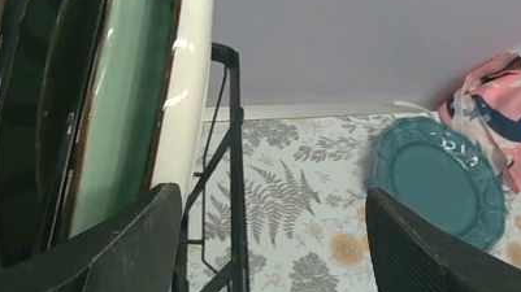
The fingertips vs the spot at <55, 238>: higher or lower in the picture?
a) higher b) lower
a
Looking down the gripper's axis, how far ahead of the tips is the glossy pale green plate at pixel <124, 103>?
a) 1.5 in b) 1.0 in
b
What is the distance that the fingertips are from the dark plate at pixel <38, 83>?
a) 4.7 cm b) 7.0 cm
b
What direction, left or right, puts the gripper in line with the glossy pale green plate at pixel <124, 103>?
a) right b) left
b
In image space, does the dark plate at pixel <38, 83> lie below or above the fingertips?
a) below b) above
b
